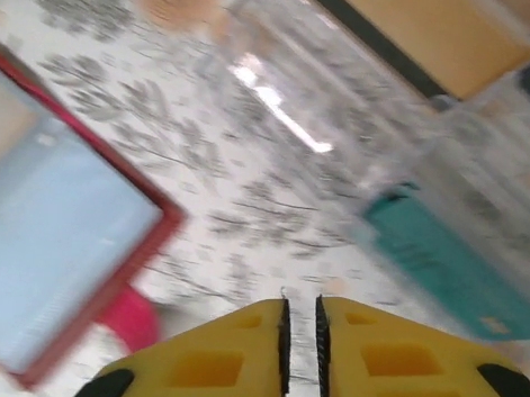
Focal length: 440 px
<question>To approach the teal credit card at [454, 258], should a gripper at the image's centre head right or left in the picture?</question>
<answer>Right</answer>
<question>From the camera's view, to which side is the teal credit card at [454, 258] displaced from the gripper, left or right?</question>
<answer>Right</answer>
